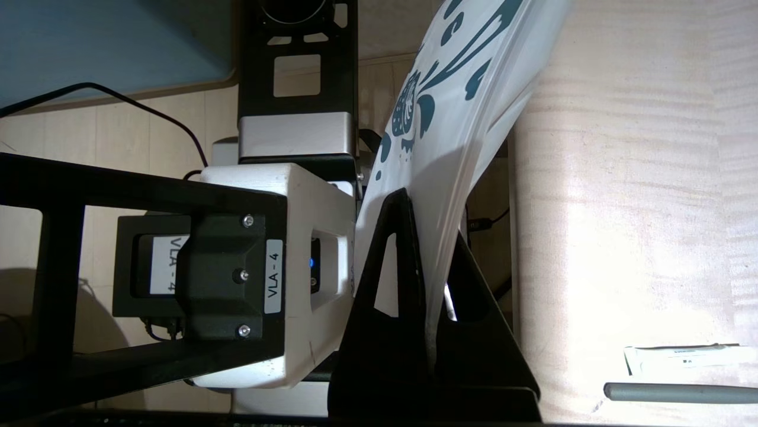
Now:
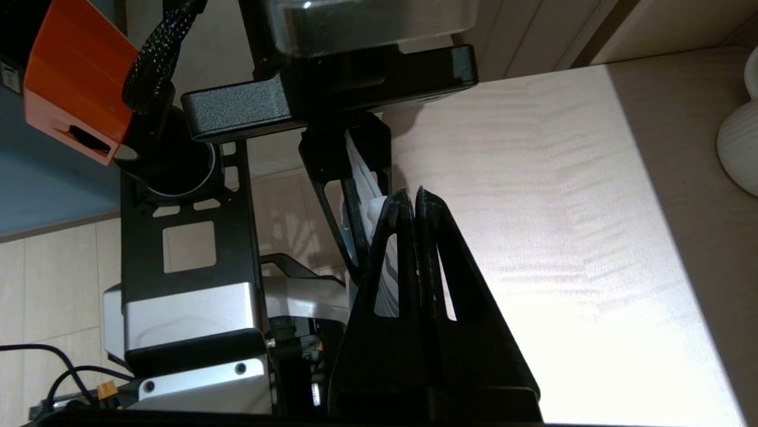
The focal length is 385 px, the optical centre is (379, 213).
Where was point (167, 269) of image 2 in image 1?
[276, 94]
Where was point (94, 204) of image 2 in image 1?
[206, 72]
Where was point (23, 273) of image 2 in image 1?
[148, 128]
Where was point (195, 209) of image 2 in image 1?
[305, 41]
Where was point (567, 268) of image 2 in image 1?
[692, 98]
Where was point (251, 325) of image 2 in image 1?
[346, 151]
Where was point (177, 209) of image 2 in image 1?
[289, 39]
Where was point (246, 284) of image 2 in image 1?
[345, 114]
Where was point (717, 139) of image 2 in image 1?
out of view
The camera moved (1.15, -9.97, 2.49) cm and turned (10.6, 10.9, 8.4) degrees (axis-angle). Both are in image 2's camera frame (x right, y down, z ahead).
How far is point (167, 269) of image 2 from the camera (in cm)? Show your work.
In image 1: (276, 94)
Lens distortion: small
With the camera's turn undone = (276, 94) rotated by (-10.6, -10.9, -8.4) degrees = (186, 185)
Shift in y = 185 - 269 = -84 px
Pixels from centre = 185 - 213 = -28 px
Depth = (focal length * move down - pixels from centre * move ahead) / shift = (385 * (-9.97) - (-28) * 2.49) / (-84) = (-3838.45 - (-69.72)) / (-84) = -3768.73 / (-84) = 44.9 cm
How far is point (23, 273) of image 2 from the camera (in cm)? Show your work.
In image 1: (148, 128)
Lens distortion: small
With the camera's turn undone = (148, 128) rotated by (-10.6, -10.9, -8.4) degrees = (33, 238)
Shift in y = 238 - 273 = -35 px
Pixels from centre = 238 - 213 = 25 px
Depth = (focal length * move down - pixels from centre * move ahead) / shift = (385 * (-9.97) - 25 * 2.49) / (-35) = (-3838.45 - 62.25) / (-35) = -3900.7 / (-35) = 111.4 cm
